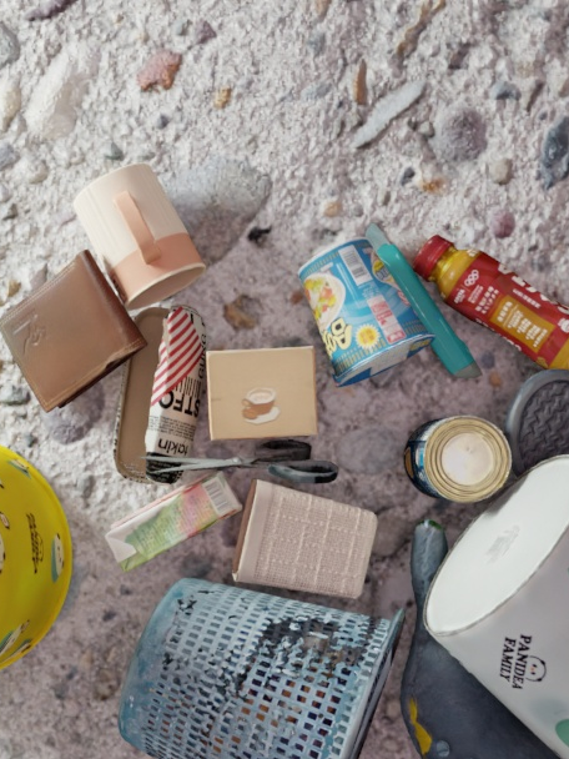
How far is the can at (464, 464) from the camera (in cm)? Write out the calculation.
Edge pixels: (403, 459), (512, 459)
Real size across the view ≈ 9.6 cm
Size in the image = 512 - 403 = 109 px
Focal length ≈ 1140 px
Depth = focal length * real size / size in the image = 1140 * 9.6 / 109 = 100.4 cm
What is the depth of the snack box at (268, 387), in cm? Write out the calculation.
Edge pixels: (206, 391), (316, 391)
Real size across the view ≈ 9.8 cm
Size in the image = 316 - 206 = 110 px
Depth = focal length * real size / size in the image = 1140 * 9.8 / 110 = 101.6 cm
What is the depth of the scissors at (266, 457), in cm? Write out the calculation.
Edge pixels: (144, 463), (336, 464)
Real size across the view ≈ 16.7 cm
Size in the image = sqrt((336 - 144)^2 + (464 - 463)^2) = 192 px
Depth = focal length * real size / size in the image = 1140 * 16.7 / 192 = 99.2 cm
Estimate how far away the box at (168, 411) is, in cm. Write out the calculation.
Edge pixels: (177, 306), (147, 483)
Real size across the view ≈ 16.2 cm
Size in the image = sqrt((177 - 147)^2 + (483 - 306)^2) = 180 px
Depth = focal length * real size / size in the image = 1140 * 16.2 / 180 = 102.6 cm
